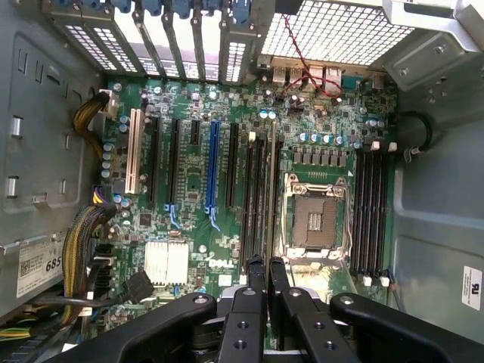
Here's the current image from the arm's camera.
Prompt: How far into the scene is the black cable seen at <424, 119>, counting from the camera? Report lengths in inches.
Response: 11.4 inches.

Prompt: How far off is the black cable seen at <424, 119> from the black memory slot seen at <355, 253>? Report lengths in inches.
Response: 6.1 inches.

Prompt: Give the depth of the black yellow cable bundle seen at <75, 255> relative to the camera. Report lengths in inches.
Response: 8.9 inches.

